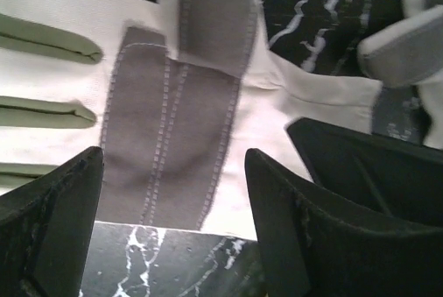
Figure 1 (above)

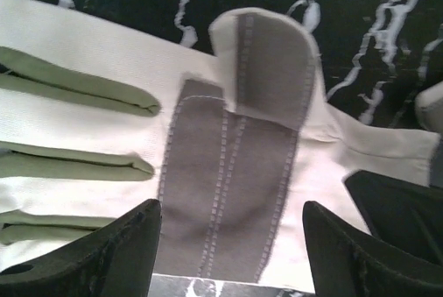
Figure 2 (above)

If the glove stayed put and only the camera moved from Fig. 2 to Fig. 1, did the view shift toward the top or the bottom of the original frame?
the bottom

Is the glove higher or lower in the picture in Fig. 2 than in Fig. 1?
lower

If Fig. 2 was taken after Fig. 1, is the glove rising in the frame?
no

